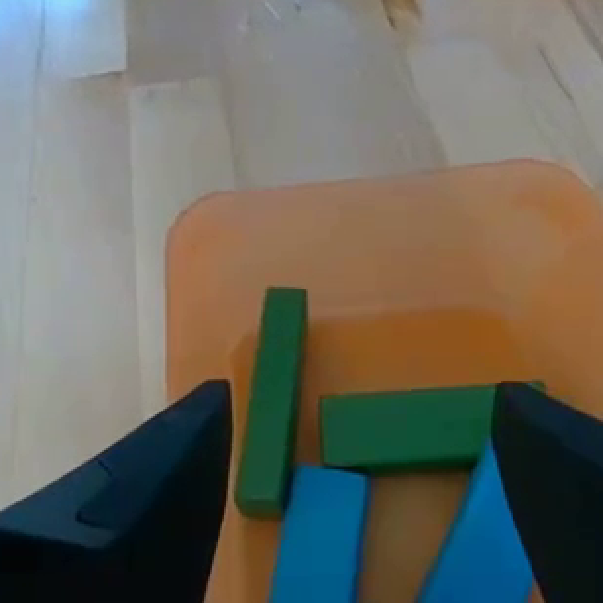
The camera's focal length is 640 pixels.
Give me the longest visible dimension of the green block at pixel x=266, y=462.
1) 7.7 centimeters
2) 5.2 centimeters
1
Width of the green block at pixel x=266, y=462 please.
1.6 centimeters
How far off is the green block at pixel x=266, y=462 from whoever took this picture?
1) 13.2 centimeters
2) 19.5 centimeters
2
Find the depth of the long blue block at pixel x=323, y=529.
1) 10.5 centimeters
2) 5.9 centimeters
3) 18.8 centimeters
3
